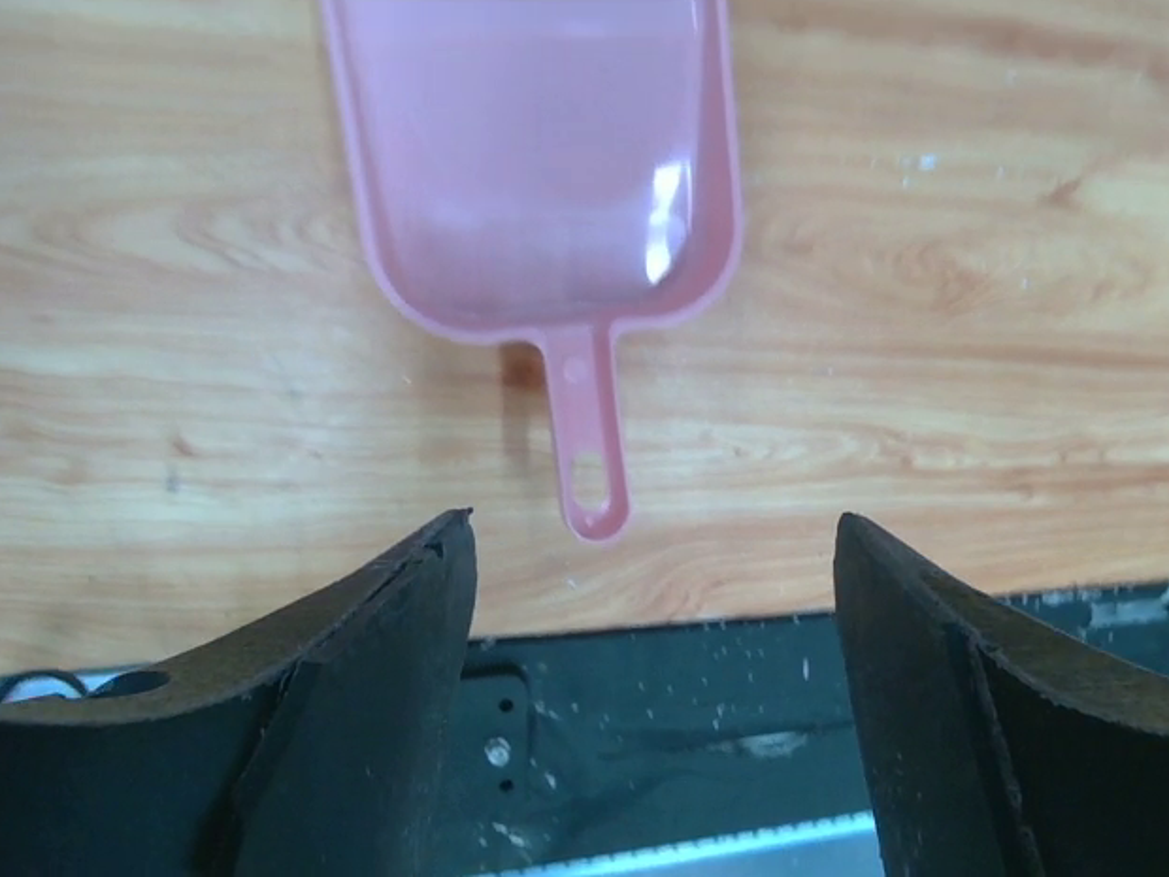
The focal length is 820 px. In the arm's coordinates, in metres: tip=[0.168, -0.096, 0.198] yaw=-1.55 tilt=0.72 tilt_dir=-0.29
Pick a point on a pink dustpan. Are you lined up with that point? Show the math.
Pink dustpan: pixel (538, 102)
Where the gripper would land if lowered straight down: (530, 374)
Error right in the picture ≈ 0.004 m
Error up in the picture ≈ 0.105 m
Picture right, in the arm's axes = (cos(yaw), sin(yaw)) = (cos(-1.55), sin(-1.55)) = (0.021, -1.000)
Picture up, in the arm's axes = (-sin(yaw), cos(yaw)) = (1.000, 0.021)
Move = error right × picture right + error up × picture up = 0.004 × (0.021, -1.000) + 0.105 × (1.000, 0.021) = (0.105, -0.002) m
Goal = tip + move = (0.168, -0.096) + (0.105, -0.002) = (0.273, -0.098) m
Length of the move = √(0.105² + (-0.002)²) = 0.105 m
Lined up (within 0.02 m)? 0.105 ≥ 0.02, so no
